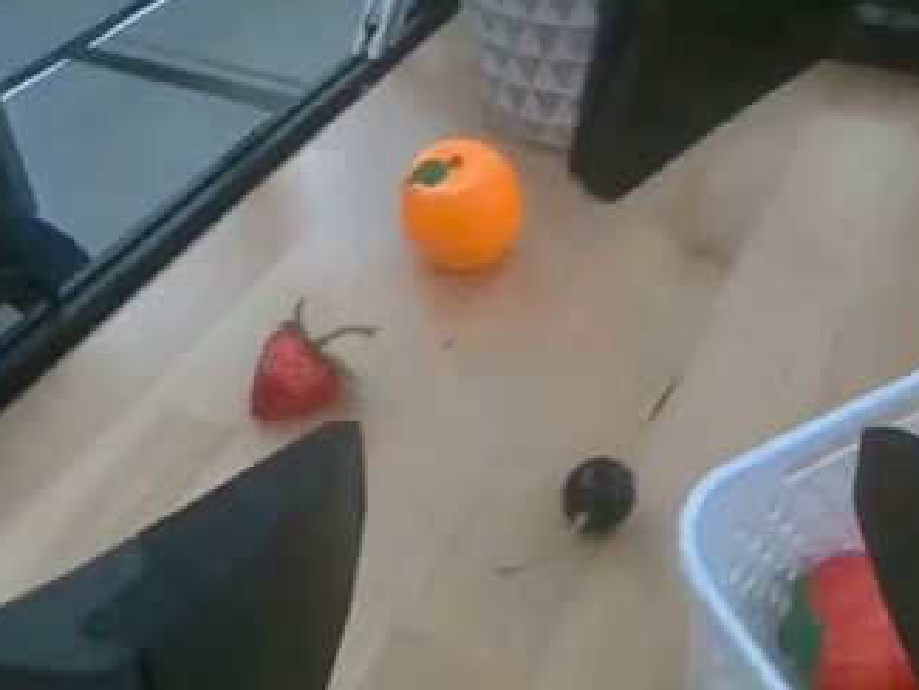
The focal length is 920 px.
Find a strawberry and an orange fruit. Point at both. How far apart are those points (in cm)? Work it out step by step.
Strawberry: pixel (295, 386), depth ≈ 33.2 cm
Orange fruit: pixel (459, 190), depth ≈ 37.7 cm
Offset across the image ≈ 9.6 cm
Depth offset = 37.7 − 33.2 = 4.5 cm
Total distance = √(offset across the image² + depth offset²) = √(9.6² + 4.5²) = 10.6 cm
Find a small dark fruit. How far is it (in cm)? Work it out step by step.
Position in the image: (598, 484)
Edge pixels: (599, 459), (599, 535)
Apparent size = 535 − 459 = 76 px
Physical size ≈ 2.5 cm
Distance from the camera = focal length × physical size ÷ apparent size = 920 × 2.5 ÷ 76 = 30.3 cm
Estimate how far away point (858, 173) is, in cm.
45.2
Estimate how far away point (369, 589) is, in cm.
29.6
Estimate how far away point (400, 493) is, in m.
0.323
